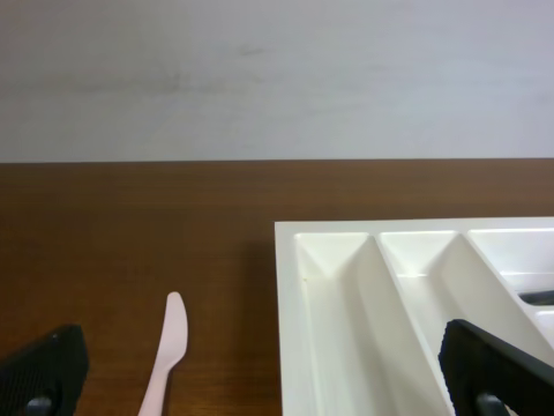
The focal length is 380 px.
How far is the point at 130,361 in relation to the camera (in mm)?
282

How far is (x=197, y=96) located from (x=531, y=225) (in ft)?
1.498

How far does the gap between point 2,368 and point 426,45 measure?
0.602 m

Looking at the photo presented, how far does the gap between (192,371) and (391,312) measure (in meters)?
0.157

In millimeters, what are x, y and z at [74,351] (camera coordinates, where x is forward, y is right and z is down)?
(89, -49, 35)

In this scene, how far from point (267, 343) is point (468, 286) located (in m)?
0.182

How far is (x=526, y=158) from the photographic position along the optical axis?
61.9 centimetres

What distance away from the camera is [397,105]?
0.580 m

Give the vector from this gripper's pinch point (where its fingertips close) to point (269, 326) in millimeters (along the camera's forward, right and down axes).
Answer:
(219, -3, 65)

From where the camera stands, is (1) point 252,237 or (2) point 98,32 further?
(2) point 98,32

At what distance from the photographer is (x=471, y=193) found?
516mm

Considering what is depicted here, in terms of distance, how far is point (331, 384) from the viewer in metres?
0.274

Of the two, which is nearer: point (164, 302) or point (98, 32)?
point (164, 302)

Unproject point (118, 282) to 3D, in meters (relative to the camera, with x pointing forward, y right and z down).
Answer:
(0.359, -0.154, 0.072)

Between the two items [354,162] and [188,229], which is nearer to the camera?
[188,229]

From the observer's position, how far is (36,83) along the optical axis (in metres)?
0.552

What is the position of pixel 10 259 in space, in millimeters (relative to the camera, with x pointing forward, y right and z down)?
(392, -287, 55)

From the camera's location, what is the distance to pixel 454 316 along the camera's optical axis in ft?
1.074

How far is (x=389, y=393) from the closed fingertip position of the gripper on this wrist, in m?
0.215

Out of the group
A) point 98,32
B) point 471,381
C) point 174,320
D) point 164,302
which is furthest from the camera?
point 98,32

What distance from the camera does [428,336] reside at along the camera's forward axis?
1.013 ft

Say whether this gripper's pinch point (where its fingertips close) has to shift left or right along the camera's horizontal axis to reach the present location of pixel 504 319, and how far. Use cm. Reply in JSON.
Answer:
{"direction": "right", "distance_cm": 17.2}

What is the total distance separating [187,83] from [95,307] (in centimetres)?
35.8

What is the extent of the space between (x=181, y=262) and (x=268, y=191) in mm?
182

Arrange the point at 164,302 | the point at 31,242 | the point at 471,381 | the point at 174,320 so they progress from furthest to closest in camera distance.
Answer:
the point at 31,242 → the point at 164,302 → the point at 174,320 → the point at 471,381

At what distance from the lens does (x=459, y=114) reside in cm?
58.9

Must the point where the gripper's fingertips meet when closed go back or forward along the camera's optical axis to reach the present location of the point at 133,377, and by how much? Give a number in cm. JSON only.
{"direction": "forward", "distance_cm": 17.5}
